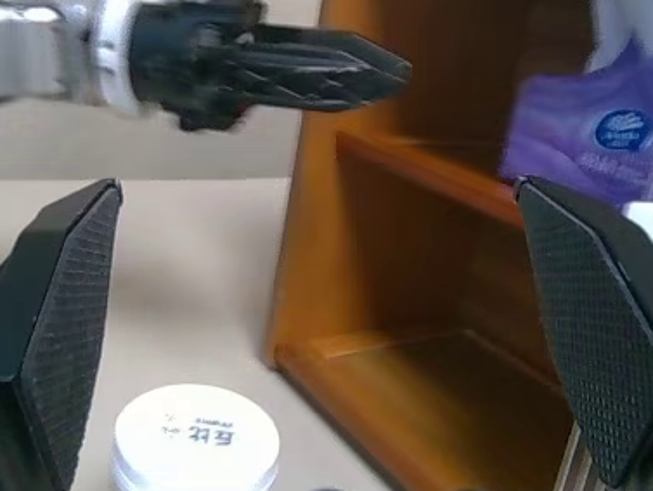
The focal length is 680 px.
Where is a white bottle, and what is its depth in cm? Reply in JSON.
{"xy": [191, 441], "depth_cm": 22.8}
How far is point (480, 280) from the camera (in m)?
0.487
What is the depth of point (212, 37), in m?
0.277
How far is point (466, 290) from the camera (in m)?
0.500
